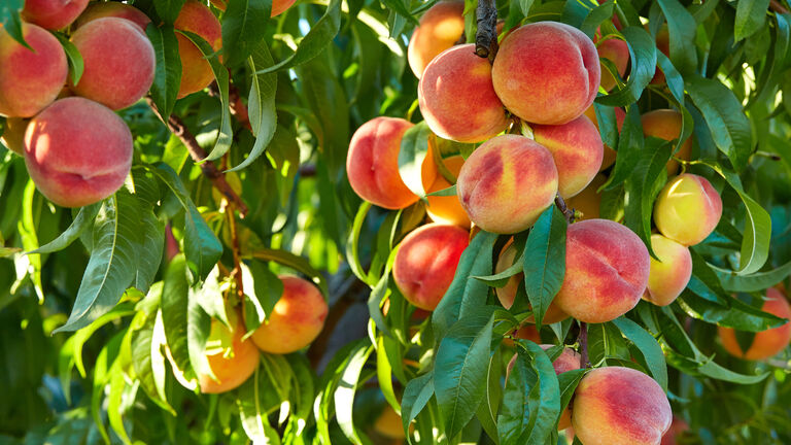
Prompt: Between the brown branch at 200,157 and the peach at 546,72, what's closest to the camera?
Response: The peach

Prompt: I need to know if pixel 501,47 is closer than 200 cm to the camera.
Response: Yep

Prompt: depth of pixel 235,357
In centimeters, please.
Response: 115.2 cm

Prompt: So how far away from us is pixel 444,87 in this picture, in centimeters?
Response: 85.0 cm

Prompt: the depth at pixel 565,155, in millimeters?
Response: 851 mm

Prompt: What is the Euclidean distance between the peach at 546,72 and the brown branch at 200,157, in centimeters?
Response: 34.0 cm

